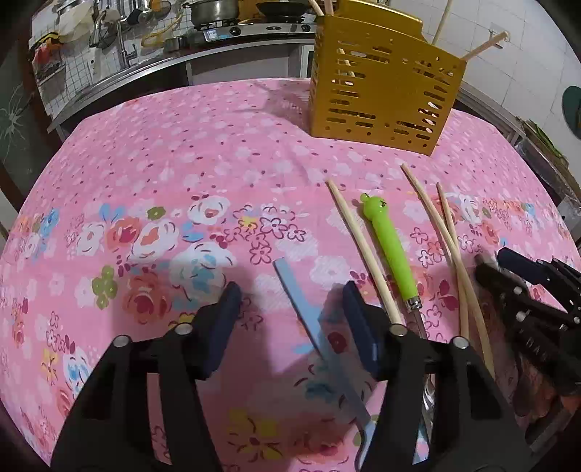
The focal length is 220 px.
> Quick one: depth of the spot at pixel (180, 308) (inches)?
4.4
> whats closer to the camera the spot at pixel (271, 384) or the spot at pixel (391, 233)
spot at pixel (271, 384)
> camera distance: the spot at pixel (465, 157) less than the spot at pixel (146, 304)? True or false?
false
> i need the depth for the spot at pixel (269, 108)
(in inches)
9.9
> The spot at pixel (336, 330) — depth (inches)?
4.4
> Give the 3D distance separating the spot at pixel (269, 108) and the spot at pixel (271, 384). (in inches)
11.0
